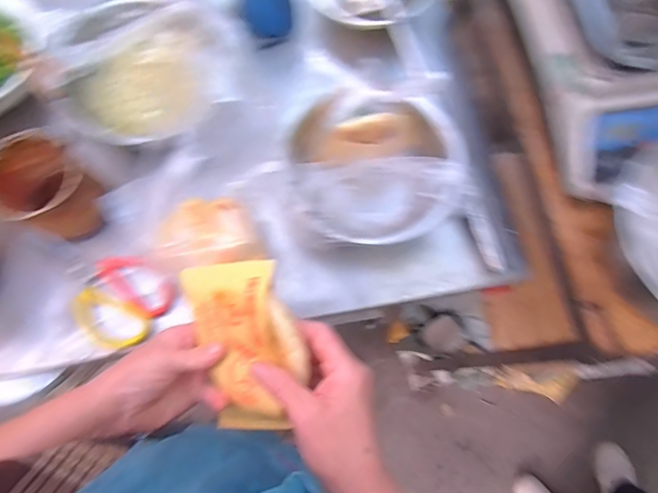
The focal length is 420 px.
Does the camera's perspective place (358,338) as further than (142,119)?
Yes

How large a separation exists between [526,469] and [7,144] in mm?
1350

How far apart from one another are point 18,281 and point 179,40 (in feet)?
1.205

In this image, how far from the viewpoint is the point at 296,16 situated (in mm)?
647

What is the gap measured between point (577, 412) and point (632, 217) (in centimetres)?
92.9

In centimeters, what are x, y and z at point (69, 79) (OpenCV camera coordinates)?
(-32.0, -20.5, 53.5)

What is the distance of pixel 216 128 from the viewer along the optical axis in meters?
0.495

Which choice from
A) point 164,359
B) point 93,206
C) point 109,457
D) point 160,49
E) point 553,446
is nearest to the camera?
point 109,457

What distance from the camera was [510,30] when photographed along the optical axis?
1.777ft

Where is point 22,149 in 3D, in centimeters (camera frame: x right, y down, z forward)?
(-35.2, -11.1, 49.5)

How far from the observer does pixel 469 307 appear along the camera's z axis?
3.418 ft

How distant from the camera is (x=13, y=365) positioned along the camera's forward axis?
0.489 metres

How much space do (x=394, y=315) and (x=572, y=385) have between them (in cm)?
49.9

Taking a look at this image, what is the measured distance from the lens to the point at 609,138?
0.447 metres

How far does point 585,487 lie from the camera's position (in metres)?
1.055

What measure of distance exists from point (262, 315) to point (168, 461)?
0.118m

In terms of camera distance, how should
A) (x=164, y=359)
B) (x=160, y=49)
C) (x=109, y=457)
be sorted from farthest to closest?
(x=160, y=49)
(x=164, y=359)
(x=109, y=457)

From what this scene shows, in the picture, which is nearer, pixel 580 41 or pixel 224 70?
pixel 580 41

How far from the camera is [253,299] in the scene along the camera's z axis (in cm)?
31.4

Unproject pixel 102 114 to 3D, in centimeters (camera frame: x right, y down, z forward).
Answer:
(-29.8, -17.3, 56.5)

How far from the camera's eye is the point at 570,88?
17.63 inches

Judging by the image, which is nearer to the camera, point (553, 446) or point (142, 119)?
point (142, 119)

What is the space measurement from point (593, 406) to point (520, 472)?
0.901 feet
